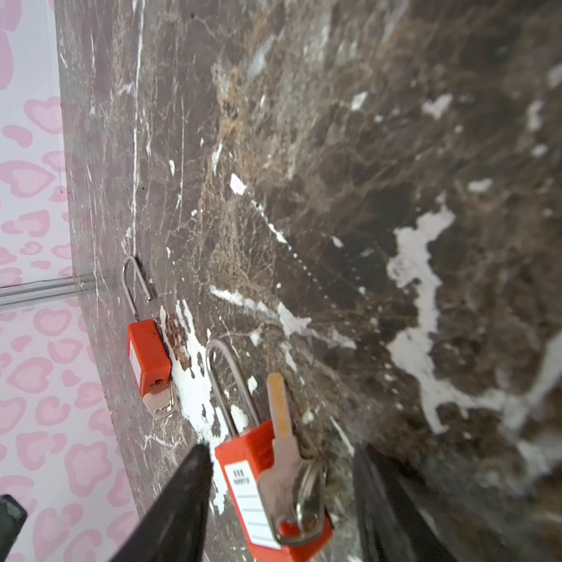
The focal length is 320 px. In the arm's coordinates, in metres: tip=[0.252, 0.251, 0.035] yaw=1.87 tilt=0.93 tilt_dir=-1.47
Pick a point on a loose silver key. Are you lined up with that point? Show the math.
Loose silver key: at (282, 438)
Where the gripper would land, going straight down: (333, 423)
Gap right in the image ≈ -0.017 m
Gap up in the image ≈ -0.014 m
Image right, in the arm's axes = (cos(yaw), sin(yaw)) = (cos(1.87), sin(1.87)) = (-0.295, 0.956)
Image up, in the arm's axes = (-sin(yaw), cos(yaw)) = (-0.956, -0.295)
Move = gap right · image right + gap up · image up = -0.017 · (-0.295, 0.956) + (-0.014) · (-0.956, -0.295) = (0.018, -0.012) m
New position = tip + move = (0.252, 0.251) + (0.018, -0.012) = (0.270, 0.239) m
Distance to move = √(0.018² + (-0.012)²) = 0.022 m
Lined up (within 0.02 m)? 0.022 ≥ 0.02, so no
